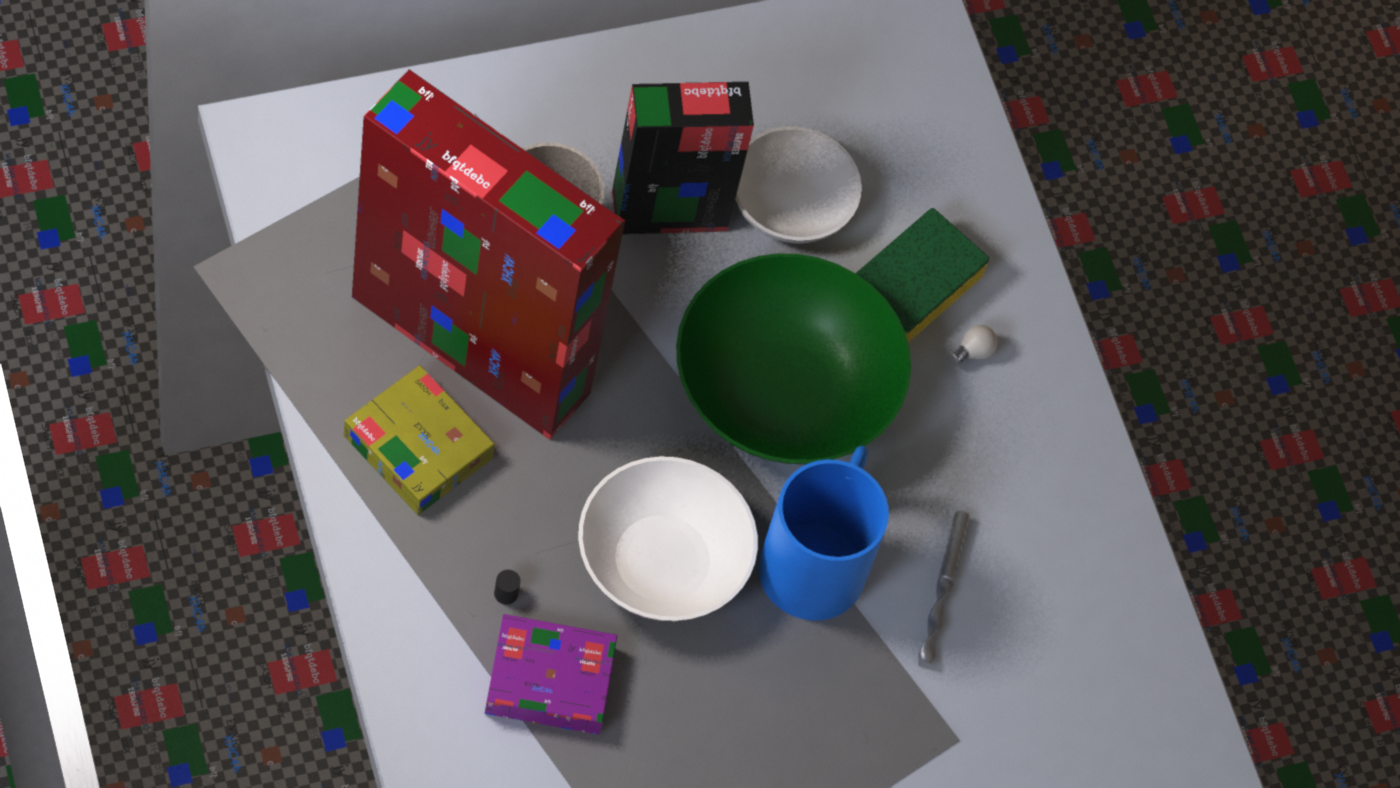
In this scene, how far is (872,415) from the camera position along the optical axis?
268.0 centimetres

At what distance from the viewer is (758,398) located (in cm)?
270.1

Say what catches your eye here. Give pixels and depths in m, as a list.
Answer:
- box (482,253): 2.509 m
- bulb (975,345): 2.724 m

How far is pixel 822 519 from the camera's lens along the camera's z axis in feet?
8.69

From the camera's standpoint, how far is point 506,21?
9.998 feet

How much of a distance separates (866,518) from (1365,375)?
4.426 ft

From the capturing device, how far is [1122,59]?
12.994ft

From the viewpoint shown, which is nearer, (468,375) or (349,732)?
(468,375)

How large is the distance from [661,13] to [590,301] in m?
0.66

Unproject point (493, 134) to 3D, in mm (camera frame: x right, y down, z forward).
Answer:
(-144, -182, 2474)

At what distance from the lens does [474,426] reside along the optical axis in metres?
2.63

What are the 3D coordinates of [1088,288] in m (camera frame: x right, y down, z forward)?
(0.419, -0.114, 3.819)

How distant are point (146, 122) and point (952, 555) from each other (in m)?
1.43

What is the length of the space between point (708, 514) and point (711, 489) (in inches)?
0.79

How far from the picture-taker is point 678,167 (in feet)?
8.77

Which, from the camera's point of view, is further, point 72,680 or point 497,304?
point 497,304

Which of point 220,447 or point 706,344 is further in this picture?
point 220,447

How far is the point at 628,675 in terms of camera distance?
258.7 cm
